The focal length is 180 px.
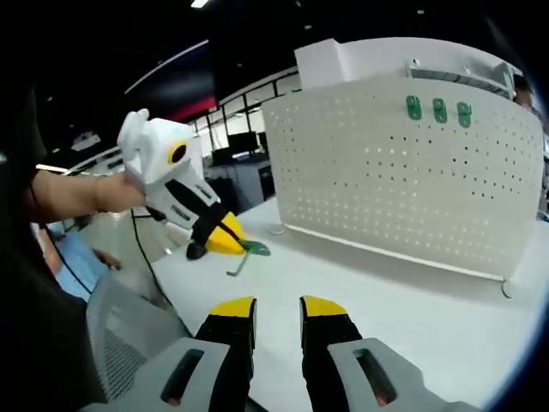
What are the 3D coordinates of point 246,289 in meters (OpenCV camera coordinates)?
(-0.063, 0.157, 0.343)

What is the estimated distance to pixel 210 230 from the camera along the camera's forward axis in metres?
0.188

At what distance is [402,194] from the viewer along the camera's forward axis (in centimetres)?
29.2

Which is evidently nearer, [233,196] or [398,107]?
[398,107]

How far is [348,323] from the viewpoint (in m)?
0.068

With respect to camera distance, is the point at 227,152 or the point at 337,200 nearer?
the point at 337,200

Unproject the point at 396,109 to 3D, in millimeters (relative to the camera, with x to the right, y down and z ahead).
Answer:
(211, -183, 233)

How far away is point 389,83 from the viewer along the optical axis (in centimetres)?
21.6

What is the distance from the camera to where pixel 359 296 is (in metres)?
0.279

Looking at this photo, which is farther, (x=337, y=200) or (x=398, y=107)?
(x=337, y=200)

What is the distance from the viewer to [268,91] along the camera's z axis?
355.0 centimetres

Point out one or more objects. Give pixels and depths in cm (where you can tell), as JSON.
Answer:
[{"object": "plate", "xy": [403, 172], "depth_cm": 27.5}, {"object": "hook", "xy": [247, 254]}]

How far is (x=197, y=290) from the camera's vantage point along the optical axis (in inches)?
13.74

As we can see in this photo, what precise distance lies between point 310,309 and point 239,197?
104.66 inches

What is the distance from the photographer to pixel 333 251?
41.6 cm

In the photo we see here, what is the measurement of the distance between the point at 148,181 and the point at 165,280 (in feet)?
1.181

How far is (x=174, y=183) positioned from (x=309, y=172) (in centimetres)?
31.6

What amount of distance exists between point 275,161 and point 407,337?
495mm
